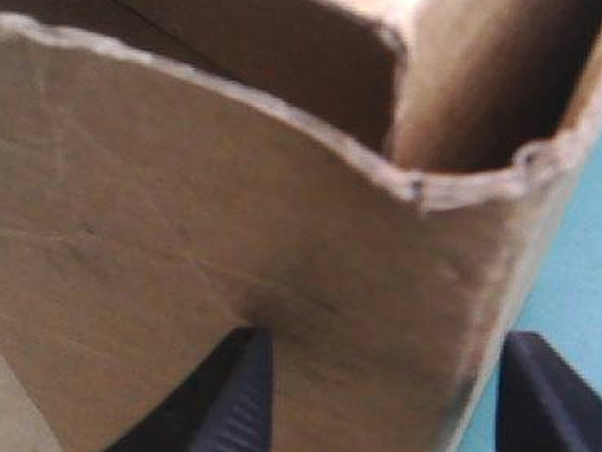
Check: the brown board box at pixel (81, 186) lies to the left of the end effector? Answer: yes
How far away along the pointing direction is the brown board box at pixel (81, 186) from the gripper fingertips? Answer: 5 millimetres
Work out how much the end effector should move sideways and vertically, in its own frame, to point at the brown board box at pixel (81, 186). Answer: 44 millimetres to the left and 31 millimetres up
